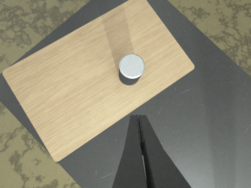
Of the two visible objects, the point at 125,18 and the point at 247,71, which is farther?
the point at 247,71

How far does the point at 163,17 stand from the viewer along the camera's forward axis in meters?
0.53

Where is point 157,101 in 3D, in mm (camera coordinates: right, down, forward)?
(116, 27, 486)

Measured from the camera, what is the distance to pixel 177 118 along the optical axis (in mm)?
482

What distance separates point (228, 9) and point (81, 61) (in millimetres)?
1623

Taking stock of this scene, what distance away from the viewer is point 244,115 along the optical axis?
0.50m

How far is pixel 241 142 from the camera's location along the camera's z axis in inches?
19.08

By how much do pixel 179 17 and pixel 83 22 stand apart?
371 mm

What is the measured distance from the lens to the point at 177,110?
19.14 inches

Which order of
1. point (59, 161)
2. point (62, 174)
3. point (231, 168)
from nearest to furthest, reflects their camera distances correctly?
1. point (59, 161)
2. point (231, 168)
3. point (62, 174)

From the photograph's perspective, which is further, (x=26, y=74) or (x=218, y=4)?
(x=218, y=4)

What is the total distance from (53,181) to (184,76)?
1.20m

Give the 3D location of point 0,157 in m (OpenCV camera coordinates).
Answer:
(-0.962, 0.494, 1.047)

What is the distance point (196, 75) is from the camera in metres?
0.51

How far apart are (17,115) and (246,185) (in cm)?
80.9

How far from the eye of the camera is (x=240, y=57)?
1.28 metres

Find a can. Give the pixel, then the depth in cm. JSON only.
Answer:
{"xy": [131, 69], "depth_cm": 38.1}

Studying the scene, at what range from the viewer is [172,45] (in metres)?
0.52
